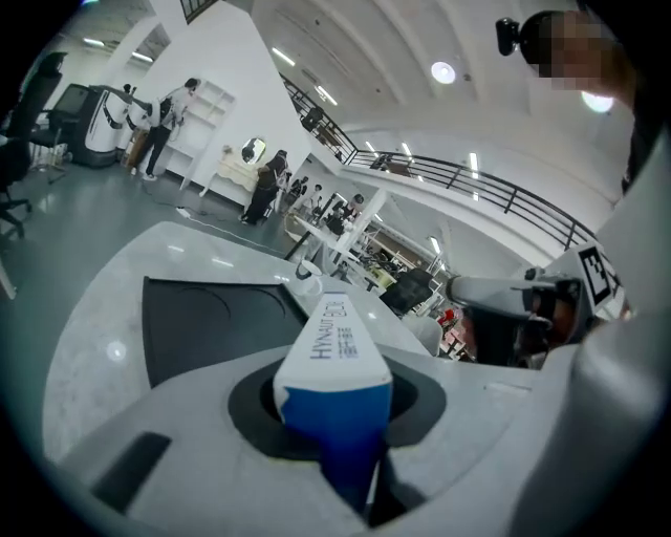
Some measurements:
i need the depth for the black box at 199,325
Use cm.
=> 14.7 centimetres.
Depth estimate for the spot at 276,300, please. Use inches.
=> 11.0 inches.
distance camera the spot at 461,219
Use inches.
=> 93.8 inches.
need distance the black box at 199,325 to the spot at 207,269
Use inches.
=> 8.9 inches.
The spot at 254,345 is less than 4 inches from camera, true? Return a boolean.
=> False
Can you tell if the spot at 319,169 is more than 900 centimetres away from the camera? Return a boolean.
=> False
